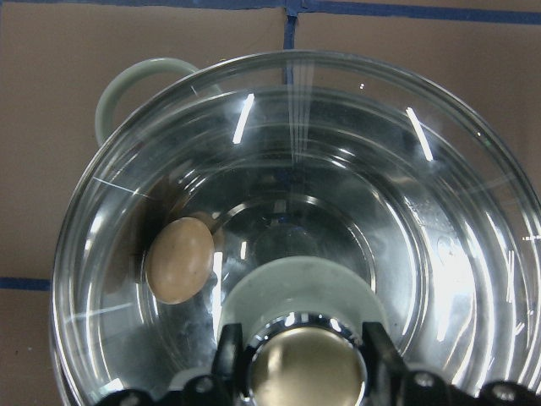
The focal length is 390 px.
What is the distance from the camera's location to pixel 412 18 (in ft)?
1.036

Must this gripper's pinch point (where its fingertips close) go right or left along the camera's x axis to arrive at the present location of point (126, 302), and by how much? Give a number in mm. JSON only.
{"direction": "left", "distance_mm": 97}

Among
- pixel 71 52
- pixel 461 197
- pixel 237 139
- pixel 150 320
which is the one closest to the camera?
pixel 461 197

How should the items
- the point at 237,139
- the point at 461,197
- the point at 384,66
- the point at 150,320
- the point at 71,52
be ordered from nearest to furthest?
the point at 384,66
the point at 461,197
the point at 237,139
the point at 150,320
the point at 71,52

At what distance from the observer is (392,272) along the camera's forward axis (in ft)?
0.916

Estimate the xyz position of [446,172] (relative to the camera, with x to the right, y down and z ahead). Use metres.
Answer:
(0.089, -0.014, 0.203)

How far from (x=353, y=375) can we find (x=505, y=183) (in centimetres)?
12.3

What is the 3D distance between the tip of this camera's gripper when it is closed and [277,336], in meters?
0.031

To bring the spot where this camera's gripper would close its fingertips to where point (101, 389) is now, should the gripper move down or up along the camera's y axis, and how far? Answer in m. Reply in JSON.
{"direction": "down", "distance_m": 0.038}

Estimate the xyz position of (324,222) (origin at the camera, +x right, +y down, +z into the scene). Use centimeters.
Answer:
(3.5, 1.6, 28.1)

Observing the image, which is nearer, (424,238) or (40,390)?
(424,238)

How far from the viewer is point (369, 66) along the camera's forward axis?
0.186m

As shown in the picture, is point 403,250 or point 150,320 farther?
point 403,250

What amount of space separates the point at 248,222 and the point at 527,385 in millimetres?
185

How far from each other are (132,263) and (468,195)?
0.622ft

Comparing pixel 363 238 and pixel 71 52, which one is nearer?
pixel 363 238

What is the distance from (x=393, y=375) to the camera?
0.116m

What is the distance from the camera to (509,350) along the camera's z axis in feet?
0.655

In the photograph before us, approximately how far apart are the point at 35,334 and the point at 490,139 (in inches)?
14.51

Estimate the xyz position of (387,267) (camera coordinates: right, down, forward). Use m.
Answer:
(0.080, 0.048, 0.280)

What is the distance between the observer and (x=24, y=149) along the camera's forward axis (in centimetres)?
32.3

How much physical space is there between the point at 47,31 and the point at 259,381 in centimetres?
32.8

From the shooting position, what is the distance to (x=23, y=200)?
0.325 meters

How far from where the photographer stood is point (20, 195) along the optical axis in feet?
1.067

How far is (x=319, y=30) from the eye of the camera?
31.7 centimetres

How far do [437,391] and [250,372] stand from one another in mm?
60

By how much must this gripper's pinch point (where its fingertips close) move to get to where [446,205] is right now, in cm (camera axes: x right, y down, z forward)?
(8.2, -5.8, 5.1)
